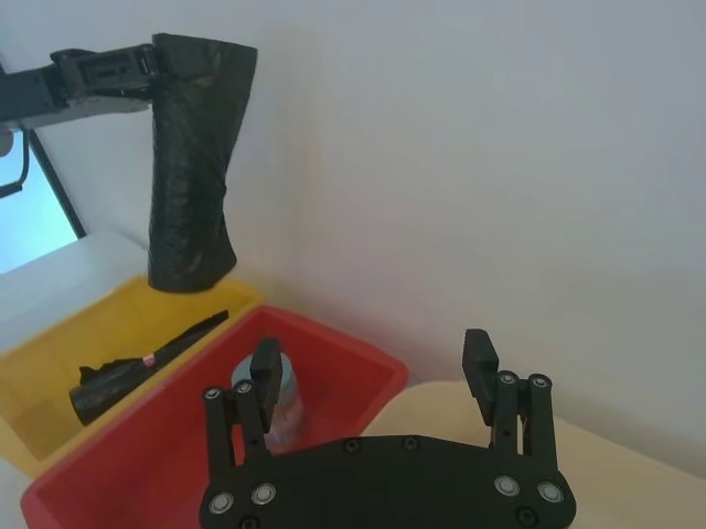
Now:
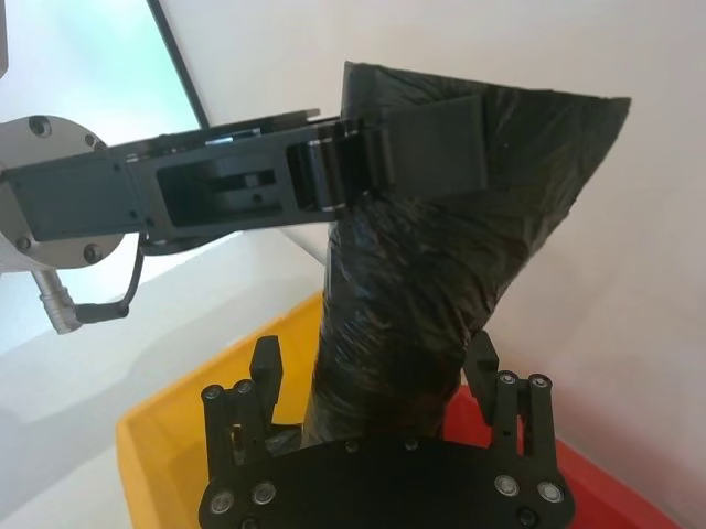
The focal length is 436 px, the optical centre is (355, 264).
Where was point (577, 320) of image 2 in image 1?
[331, 245]
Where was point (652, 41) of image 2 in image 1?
[325, 69]
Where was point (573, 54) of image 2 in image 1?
[296, 74]
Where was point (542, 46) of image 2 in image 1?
[281, 69]
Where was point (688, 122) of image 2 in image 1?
[347, 111]
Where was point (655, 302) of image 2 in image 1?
[361, 219]
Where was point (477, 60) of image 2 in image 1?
hidden
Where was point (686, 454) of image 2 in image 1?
[395, 317]
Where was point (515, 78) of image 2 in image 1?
[272, 88]
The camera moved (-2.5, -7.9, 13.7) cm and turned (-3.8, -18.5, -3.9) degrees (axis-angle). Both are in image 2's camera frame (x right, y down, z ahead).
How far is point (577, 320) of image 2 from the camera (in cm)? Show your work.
Same point in image 1: (331, 245)
Lens distortion: small
With the camera's turn undone = (331, 245) rotated by (3.8, 18.5, 3.9) degrees = (477, 218)
Shift in y = 218 − 320 = -102 px
Pixels from centre = 218 − 264 = -46 px
Depth = (focal length × move down − pixels from centre × move ahead) / shift = (436 × (-7.9) − (-46) × 13.7) / (-102) = (-3444.4 − (-630.2)) / (-102) = -2814.2 / (-102) = 27.6 cm
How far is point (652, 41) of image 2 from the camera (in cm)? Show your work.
Same point in image 1: (325, 69)
Lens distortion: small
With the camera's turn undone = (325, 69) rotated by (3.8, 18.5, 3.9) degrees = (485, 28)
Shift in x = 485 − 652 = -167 px
Pixels from centre = 485 − 355 = 130 px
Depth = (focal length × move right − pixels from centre × move ahead) / shift = (436 × (-2.5) − 130 × 13.7) / (-167) = (-1090 − 1781) / (-167) = -2871 / (-167) = 17.2 cm
